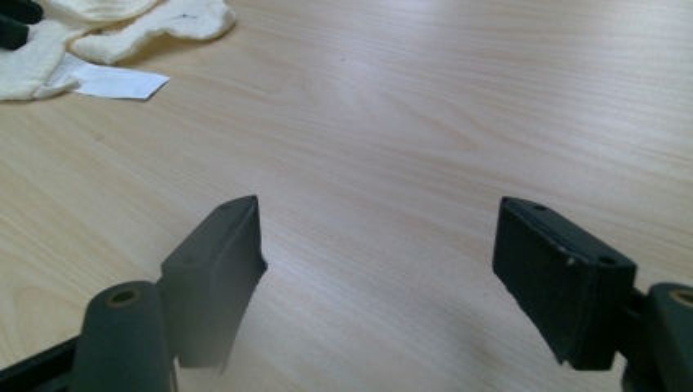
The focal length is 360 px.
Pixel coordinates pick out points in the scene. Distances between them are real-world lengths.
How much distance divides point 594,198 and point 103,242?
22.2cm

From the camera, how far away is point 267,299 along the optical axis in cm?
14.0

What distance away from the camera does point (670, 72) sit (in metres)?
0.191

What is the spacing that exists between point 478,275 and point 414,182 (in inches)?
2.04

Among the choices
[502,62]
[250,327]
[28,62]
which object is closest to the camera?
[250,327]

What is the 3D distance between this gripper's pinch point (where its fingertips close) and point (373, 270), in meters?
0.037

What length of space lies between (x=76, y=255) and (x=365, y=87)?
174 mm

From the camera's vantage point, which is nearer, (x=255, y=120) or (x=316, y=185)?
(x=316, y=185)

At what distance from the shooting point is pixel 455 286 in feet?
0.440

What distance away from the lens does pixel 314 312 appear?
13.4 cm

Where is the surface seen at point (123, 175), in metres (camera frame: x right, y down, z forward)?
(-0.121, -0.012, 0.192)

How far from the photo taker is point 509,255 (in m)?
0.091

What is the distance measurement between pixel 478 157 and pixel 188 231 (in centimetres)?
14.1

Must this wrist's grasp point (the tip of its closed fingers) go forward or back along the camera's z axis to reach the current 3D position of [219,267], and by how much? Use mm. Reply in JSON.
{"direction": "back", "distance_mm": 42}

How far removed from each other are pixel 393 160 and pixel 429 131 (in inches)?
1.09

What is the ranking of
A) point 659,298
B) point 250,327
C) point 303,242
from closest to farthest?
1. point 659,298
2. point 250,327
3. point 303,242

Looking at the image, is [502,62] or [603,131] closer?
[603,131]

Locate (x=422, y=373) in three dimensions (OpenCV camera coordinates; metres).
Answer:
(0.026, 0.059, 0.118)

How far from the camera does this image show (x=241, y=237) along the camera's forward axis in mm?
84

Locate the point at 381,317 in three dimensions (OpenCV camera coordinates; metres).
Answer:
(0.013, 0.044, 0.130)

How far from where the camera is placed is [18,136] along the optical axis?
22.6 centimetres

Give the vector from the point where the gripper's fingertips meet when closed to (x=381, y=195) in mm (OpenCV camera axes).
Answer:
(8, -9, 52)

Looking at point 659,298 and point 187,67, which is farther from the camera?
point 187,67

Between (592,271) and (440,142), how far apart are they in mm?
122

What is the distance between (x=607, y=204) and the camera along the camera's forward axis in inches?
5.79

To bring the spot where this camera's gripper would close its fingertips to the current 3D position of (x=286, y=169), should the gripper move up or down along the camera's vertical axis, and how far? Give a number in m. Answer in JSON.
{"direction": "up", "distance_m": 0.022}

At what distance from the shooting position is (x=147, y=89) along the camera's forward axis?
24.0 centimetres
